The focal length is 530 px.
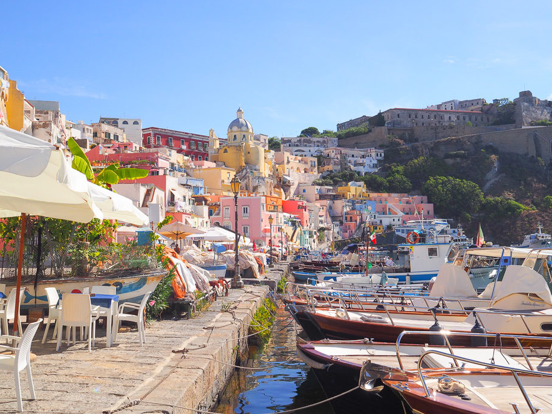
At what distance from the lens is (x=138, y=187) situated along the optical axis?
3346 cm

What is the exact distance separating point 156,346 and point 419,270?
17912 mm

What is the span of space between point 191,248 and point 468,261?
17.9m

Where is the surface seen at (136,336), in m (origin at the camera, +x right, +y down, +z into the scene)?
(-2.28, 2.13, 8.59)

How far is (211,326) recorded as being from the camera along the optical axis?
10053 mm

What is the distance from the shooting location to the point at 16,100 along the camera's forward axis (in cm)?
3092

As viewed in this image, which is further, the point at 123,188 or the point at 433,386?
the point at 123,188

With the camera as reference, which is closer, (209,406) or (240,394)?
(209,406)

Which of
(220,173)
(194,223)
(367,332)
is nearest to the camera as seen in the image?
(367,332)

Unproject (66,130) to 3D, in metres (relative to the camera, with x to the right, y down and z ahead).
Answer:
(-20.54, -7.47, 51.46)

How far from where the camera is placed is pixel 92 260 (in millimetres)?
9217

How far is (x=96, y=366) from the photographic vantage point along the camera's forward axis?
6.44 meters

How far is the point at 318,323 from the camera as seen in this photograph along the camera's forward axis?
1059cm

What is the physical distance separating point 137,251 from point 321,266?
2634 centimetres

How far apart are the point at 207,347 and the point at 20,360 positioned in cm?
366

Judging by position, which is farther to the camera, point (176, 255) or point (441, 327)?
point (176, 255)

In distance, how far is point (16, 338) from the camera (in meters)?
4.99

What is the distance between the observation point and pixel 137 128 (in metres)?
78.9

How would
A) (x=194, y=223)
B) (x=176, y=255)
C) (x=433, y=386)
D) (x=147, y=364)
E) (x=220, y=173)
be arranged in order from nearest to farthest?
1. (x=433, y=386)
2. (x=147, y=364)
3. (x=176, y=255)
4. (x=194, y=223)
5. (x=220, y=173)

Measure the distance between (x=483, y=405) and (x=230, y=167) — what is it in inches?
2905

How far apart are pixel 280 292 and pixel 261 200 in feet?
89.4

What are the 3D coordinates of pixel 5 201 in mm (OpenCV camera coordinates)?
(-3415, -68, 6612)

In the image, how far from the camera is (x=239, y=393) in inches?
358
